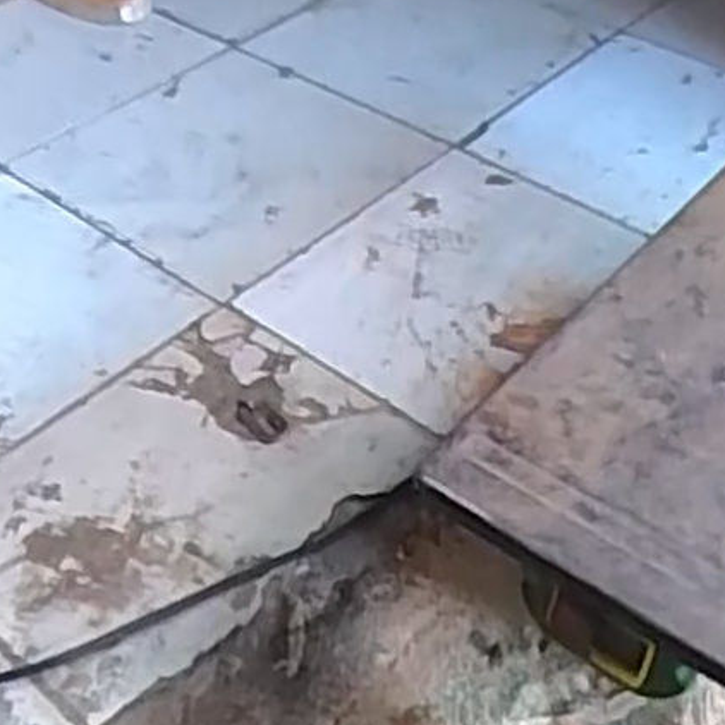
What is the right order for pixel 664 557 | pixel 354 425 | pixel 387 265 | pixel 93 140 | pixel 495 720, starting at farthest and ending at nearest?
pixel 93 140, pixel 387 265, pixel 354 425, pixel 495 720, pixel 664 557

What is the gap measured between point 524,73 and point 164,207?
15.75 inches

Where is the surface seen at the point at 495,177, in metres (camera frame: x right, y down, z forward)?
(0.119, -0.166, 1.043)

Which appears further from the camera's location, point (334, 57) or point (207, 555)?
point (334, 57)

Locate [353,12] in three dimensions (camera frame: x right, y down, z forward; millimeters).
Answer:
(-10, -376, 1235)

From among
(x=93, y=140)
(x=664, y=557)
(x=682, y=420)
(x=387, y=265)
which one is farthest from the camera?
(x=93, y=140)

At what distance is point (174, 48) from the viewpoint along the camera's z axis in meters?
1.176

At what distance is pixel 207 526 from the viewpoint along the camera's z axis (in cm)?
77.2

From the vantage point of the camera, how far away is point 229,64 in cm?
117.3

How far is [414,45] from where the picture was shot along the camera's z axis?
1.177 m

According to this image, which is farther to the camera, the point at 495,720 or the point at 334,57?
the point at 334,57

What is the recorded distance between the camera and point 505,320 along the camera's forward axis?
0.903 meters

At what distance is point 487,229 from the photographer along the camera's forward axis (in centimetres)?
98.7

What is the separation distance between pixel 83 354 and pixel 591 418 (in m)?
0.476

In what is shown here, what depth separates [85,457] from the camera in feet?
2.662

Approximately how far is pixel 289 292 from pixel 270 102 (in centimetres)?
28.7

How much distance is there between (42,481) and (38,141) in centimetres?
41.4

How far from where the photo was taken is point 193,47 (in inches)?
46.91

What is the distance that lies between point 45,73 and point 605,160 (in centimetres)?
56.2

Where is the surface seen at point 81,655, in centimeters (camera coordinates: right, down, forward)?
(-16.0, 16.5, 69.7)

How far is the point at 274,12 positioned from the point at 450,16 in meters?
0.193

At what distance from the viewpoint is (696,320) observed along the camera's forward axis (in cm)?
57.2

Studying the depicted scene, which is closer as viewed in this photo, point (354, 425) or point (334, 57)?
point (354, 425)
